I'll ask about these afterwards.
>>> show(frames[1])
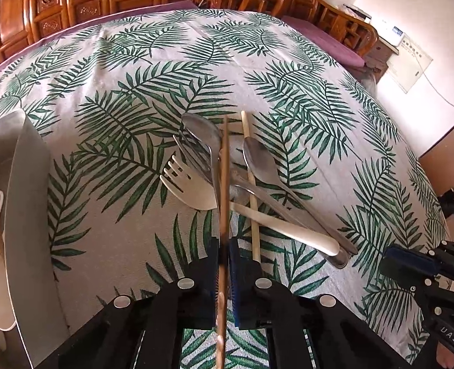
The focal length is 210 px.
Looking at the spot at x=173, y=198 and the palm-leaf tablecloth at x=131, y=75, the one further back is the palm-leaf tablecloth at x=131, y=75.
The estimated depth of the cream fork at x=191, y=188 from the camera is 6.0 inches.
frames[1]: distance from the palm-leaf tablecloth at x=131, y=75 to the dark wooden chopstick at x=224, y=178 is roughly 7.4 inches
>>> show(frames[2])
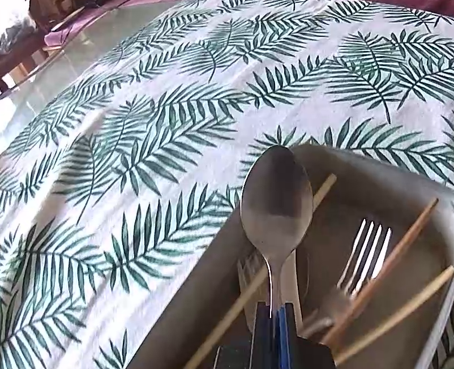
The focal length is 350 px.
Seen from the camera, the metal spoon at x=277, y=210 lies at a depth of 5.5 inches.
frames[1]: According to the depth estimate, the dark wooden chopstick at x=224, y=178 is 5.9 inches from the camera.
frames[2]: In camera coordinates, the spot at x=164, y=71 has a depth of 17.3 inches.
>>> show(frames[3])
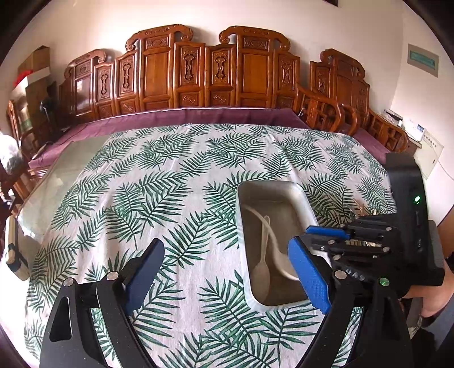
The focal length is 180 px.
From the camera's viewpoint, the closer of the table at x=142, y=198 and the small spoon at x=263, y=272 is the small spoon.
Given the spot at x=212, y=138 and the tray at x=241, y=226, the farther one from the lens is the spot at x=212, y=138.
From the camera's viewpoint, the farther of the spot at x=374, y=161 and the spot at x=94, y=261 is the spot at x=374, y=161.
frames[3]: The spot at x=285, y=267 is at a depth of 9.4 inches.
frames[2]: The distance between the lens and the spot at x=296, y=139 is 11.5 inches.
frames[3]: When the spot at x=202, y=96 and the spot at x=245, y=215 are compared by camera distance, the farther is the spot at x=202, y=96.
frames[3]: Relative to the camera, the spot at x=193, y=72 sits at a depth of 38.9 inches.
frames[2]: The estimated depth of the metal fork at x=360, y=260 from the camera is 7.1 inches.
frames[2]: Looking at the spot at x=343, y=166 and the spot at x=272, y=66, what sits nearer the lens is the spot at x=343, y=166.
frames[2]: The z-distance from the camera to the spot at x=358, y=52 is 14.2 inches.
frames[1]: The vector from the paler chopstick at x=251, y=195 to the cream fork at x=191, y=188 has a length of 1.8 inches.
